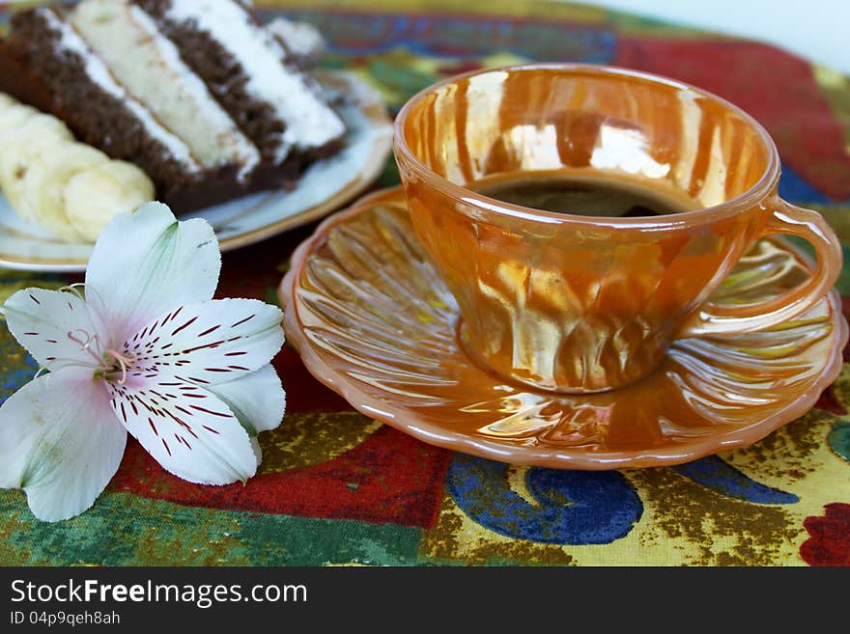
Q1. Can you estimate how wide the orange glass cup actually is in millimeters? Answer in a sentence.
A1. I'd estimate 81 mm.

Q2. What's the biggest dimension of the cup handle in millimeters? Tell me briefly.
A2. Best guess, 47 mm.

Q3. The orange glass saucer, length end to end in millimeters? Tell me briefly.
A3. Somewhere around 134 mm.

Q4. Tell me the distance from the camera to the orange glass saucer. I need it in millimeters. Tell me briefly.
A4. Approximately 349 mm.

Q5. Estimate how far the cup handle at (786, 300) lies from the orange glass saucer at (488, 416) in the physical scene. I need it in millimeters. Tell me briefly.
A5. About 84 mm apart.

